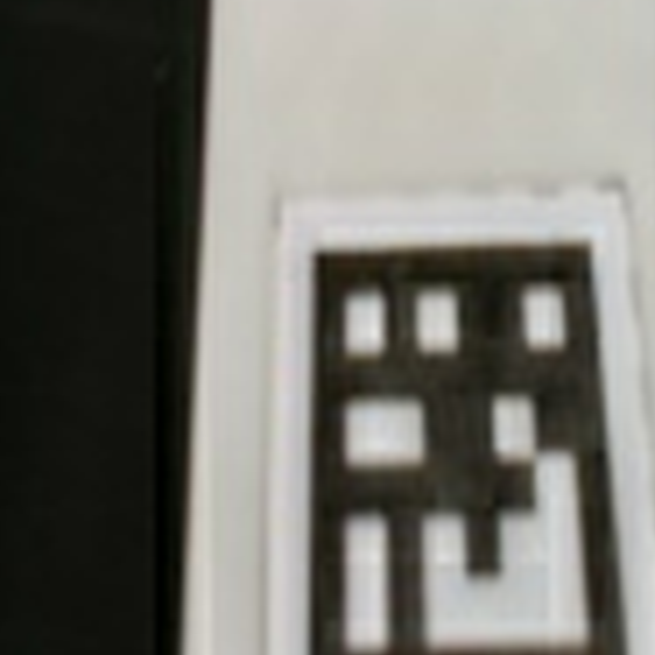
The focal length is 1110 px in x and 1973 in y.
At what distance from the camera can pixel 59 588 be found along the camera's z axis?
139 mm

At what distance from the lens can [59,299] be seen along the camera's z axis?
0.500ft

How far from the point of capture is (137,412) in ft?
0.480

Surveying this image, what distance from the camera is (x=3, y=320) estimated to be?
0.498 feet

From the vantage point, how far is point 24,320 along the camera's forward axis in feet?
0.497

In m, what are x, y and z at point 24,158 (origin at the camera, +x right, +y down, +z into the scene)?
(-0.043, -0.013, 0.160)

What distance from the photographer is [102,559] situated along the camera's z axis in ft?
0.460

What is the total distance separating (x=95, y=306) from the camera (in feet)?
0.498

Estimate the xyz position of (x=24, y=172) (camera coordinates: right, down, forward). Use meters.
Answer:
(-0.042, -0.012, 0.159)

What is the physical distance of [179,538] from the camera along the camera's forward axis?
14.0cm

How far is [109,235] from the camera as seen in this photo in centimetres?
15.5

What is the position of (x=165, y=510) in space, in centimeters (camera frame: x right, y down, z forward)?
(-2.0, 1.3, 14.2)
